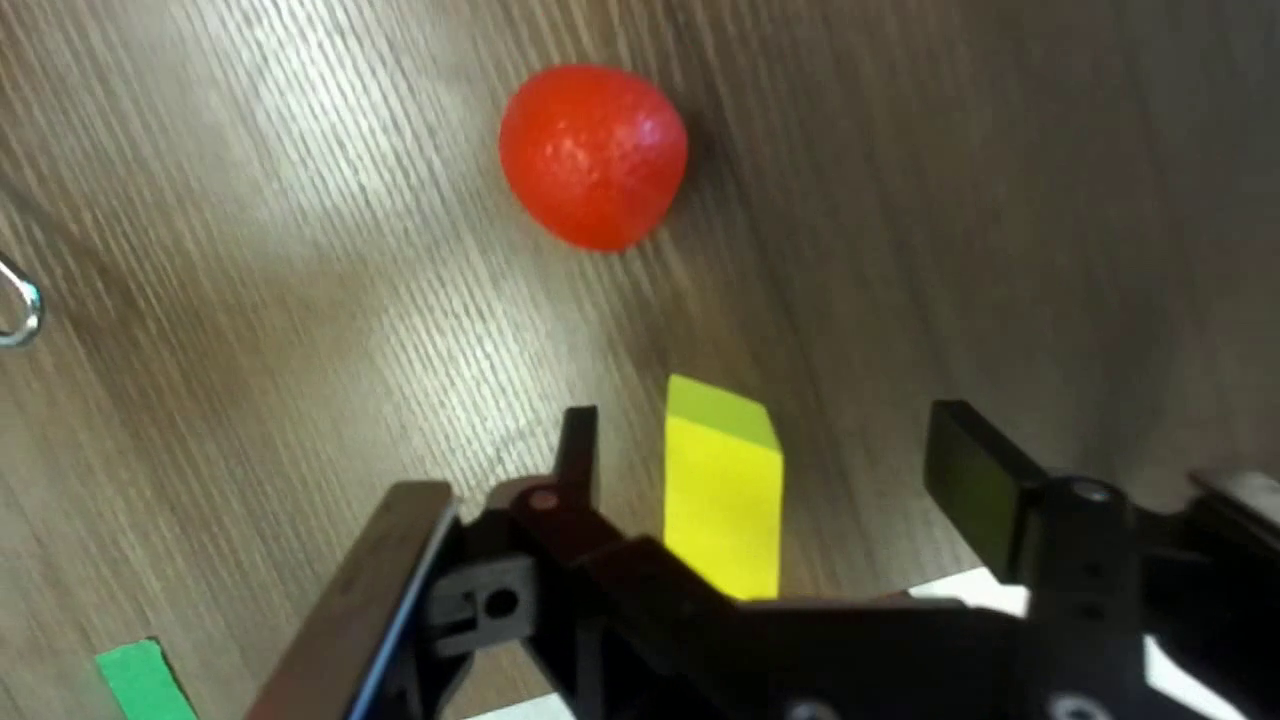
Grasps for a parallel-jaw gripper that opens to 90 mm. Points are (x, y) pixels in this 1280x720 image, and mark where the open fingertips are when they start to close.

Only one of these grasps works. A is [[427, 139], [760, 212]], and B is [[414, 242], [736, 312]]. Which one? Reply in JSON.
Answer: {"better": "A", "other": "slips"}

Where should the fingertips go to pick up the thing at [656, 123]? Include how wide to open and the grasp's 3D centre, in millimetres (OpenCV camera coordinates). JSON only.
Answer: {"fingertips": [[563, 278], [632, 31]], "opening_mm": 64, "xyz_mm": [-12, -52, 189]}

